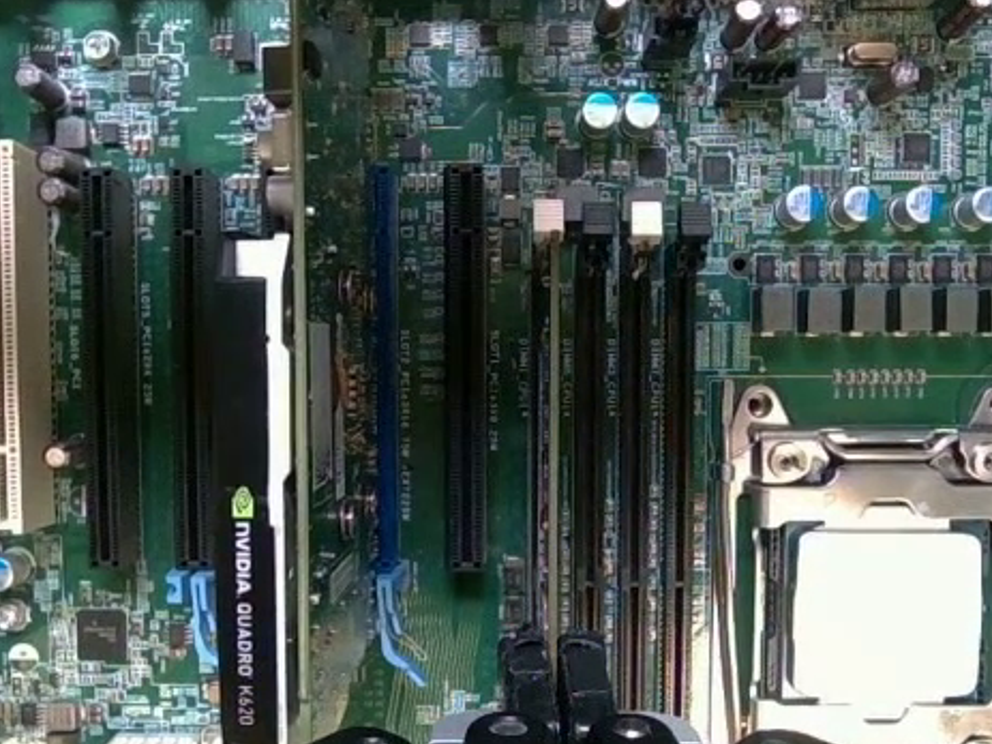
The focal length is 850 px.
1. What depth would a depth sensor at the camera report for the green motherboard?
144 mm
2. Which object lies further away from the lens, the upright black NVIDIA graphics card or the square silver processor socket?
The square silver processor socket
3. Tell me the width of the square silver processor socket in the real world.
44 mm
